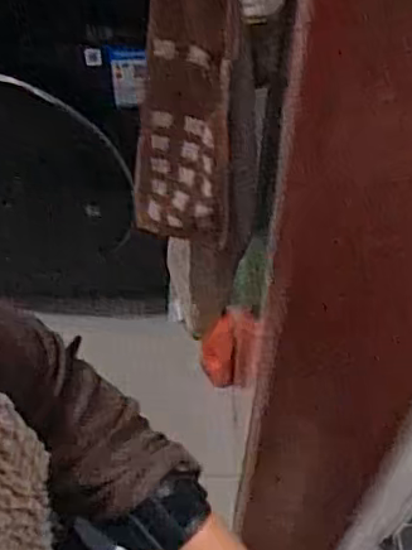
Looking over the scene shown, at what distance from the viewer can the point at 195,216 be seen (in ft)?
2.249

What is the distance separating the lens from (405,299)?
727 millimetres

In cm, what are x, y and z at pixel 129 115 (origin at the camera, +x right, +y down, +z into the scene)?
(-11.8, -24.8, 109.9)

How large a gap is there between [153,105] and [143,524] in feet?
1.221

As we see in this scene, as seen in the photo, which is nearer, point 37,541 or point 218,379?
point 37,541

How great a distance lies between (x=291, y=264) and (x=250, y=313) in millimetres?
551

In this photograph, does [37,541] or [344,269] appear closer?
[37,541]

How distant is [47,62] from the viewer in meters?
1.081

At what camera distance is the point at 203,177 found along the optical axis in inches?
26.22

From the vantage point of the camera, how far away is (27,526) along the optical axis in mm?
284

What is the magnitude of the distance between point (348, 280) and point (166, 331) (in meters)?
0.725

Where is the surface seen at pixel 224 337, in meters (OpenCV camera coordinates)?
(0.037, 0.119, 1.348)

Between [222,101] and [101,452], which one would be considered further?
[222,101]

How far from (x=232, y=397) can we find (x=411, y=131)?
0.952 m

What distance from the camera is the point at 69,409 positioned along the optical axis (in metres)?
0.432

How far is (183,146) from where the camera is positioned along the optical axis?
0.655m

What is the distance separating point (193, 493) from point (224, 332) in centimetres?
91.5

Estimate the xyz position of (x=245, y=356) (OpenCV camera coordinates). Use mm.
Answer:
(76, 156, 1350)

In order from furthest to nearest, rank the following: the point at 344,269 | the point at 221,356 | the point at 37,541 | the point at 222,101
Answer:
the point at 221,356 > the point at 344,269 > the point at 222,101 > the point at 37,541

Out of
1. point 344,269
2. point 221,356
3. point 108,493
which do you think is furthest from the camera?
point 221,356

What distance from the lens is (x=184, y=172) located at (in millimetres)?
677

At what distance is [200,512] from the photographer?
432 millimetres

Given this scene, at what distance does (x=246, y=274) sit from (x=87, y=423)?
0.842m
